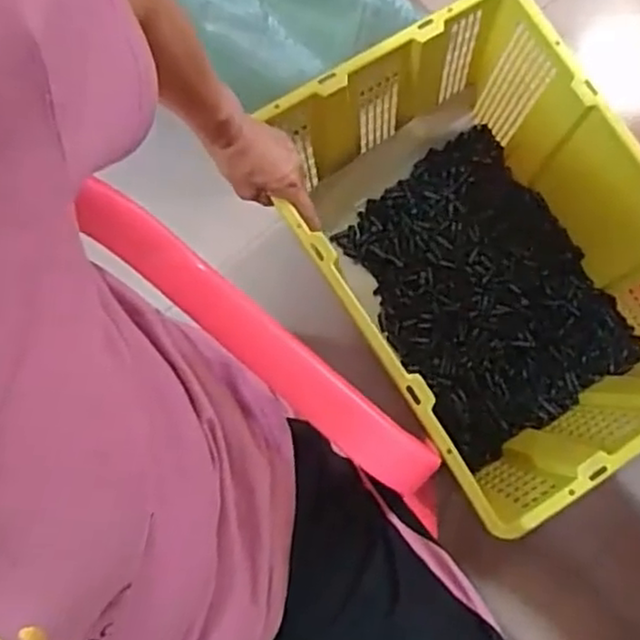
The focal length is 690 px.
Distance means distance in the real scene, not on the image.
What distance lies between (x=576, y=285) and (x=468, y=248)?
14.8 centimetres

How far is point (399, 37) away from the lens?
69.6cm

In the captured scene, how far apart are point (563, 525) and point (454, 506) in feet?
0.575

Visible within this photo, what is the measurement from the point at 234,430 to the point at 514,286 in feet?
1.695

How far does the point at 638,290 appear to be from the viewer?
80.6 cm

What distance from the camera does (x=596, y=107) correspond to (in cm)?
69.2

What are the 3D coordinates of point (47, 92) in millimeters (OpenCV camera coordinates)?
(-84, -71, 218)

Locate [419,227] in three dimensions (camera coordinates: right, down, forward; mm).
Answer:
(127, -119, 871)

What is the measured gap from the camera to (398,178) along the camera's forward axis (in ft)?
2.908

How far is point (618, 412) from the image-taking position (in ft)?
2.413

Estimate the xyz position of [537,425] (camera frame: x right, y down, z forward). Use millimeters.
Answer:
(268, 130, 844)

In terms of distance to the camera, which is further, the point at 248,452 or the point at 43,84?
the point at 248,452

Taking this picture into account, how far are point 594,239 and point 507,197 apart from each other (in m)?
0.124

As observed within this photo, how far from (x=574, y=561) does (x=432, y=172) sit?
564 millimetres

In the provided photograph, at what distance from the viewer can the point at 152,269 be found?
0.432m

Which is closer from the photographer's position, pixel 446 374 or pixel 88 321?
pixel 88 321

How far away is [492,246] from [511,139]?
0.481 feet

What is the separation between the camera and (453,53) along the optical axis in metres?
0.782

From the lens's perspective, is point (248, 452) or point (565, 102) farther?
point (565, 102)

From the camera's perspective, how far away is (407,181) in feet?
2.939

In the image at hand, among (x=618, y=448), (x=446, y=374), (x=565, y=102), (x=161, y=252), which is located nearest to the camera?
(x=161, y=252)

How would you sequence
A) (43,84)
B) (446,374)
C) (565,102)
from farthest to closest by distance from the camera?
(446,374) → (565,102) → (43,84)

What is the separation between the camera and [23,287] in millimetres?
226
